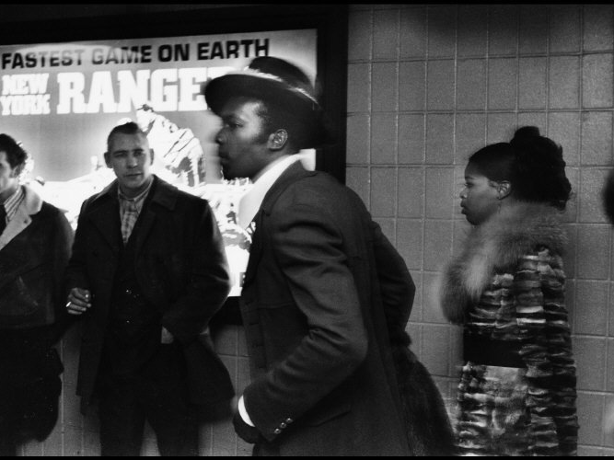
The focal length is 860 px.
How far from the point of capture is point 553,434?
3557 mm

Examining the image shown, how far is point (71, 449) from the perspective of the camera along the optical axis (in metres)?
4.85

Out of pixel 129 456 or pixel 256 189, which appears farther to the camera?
pixel 129 456

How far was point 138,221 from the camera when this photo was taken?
4.49 metres

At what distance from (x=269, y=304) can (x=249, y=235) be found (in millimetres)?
1411

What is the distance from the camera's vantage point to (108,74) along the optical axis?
15.1 feet

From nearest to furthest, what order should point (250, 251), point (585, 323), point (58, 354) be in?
point (250, 251) < point (585, 323) < point (58, 354)

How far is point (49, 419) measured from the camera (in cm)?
484

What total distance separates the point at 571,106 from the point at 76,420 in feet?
10.3

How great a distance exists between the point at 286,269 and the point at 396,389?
2.41 ft

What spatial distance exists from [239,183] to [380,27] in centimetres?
106

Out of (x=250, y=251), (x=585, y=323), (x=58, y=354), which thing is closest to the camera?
(x=250, y=251)

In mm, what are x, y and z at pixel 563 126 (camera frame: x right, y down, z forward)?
(1187, -479, 3978)

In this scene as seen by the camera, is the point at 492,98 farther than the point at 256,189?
Yes

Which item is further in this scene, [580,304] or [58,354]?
[58,354]

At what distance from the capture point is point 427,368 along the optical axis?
4223mm

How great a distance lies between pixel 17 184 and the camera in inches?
189

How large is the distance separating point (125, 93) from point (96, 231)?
0.76m

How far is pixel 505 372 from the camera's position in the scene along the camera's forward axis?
3549 mm

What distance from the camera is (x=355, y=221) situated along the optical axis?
3096 mm

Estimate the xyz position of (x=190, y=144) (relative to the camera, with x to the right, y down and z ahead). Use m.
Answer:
(-0.62, -0.45, 4.50)

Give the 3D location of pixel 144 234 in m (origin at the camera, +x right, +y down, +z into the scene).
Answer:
(-0.85, 0.02, 4.45)

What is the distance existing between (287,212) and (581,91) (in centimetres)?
175
